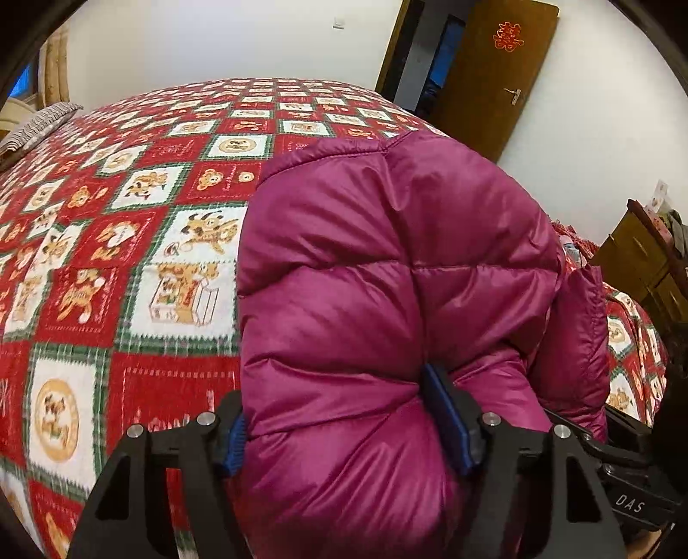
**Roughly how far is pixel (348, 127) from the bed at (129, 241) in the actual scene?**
approx. 15.3 inches

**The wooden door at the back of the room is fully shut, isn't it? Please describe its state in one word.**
Open

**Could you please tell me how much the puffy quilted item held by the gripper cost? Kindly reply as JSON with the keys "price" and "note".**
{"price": null, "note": "The price can't be told from the photo."}

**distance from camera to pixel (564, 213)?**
approx. 49.8 inches

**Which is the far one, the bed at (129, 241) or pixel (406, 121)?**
pixel (406, 121)

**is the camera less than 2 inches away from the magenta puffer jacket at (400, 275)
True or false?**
false

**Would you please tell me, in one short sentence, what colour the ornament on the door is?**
The ornament on the door is red.

